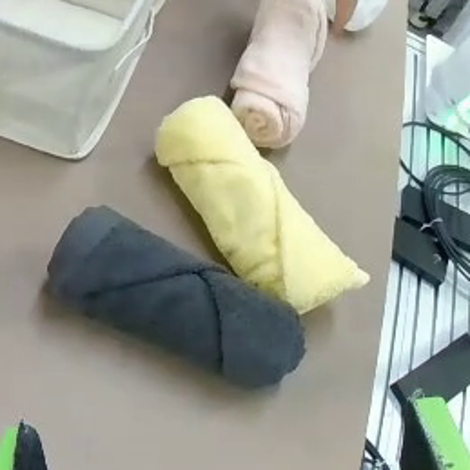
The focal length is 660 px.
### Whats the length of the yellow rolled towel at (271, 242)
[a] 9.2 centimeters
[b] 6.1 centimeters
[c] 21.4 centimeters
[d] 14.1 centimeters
[c]

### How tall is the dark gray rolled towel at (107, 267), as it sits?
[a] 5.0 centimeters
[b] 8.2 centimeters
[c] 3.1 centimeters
[b]

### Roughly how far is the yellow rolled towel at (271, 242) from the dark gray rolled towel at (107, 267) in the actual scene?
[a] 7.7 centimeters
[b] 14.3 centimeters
[b]

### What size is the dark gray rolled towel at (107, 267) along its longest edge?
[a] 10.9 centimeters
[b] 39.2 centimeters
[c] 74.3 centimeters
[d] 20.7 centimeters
[d]

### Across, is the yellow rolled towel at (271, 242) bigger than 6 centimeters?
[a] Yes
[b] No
[a]

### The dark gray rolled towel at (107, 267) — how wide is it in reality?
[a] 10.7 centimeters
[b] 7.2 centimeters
[b]

